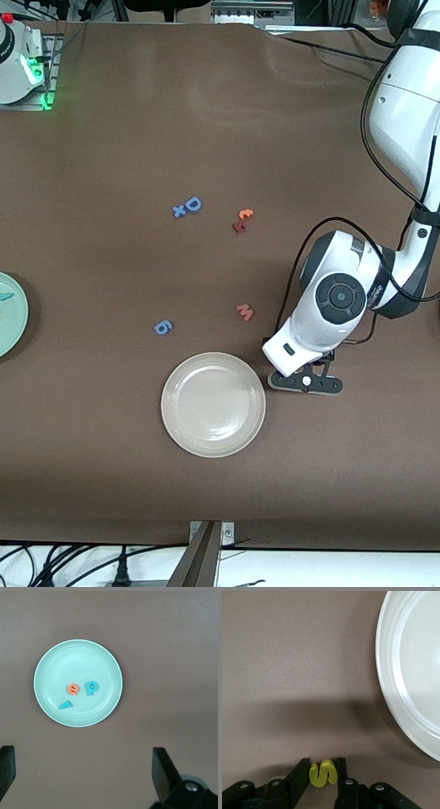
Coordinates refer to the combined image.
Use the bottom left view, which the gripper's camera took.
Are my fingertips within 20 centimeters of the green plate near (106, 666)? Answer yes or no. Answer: no
